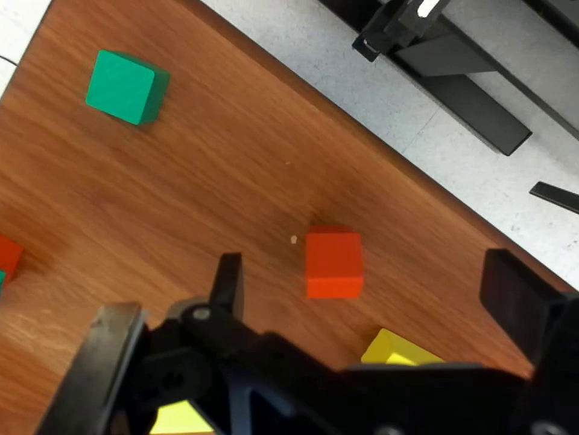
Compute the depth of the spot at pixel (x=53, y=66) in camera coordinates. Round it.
Around 0.26 metres.
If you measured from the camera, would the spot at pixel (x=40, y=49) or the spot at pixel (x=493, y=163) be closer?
The spot at pixel (x=40, y=49).
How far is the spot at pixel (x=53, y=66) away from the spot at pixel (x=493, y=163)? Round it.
Around 1.01 metres.
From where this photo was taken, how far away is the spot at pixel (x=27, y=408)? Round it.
Around 0.32 metres.
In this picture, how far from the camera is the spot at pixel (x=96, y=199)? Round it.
Around 0.28 metres.
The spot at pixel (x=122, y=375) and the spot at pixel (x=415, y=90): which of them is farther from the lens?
The spot at pixel (x=415, y=90).
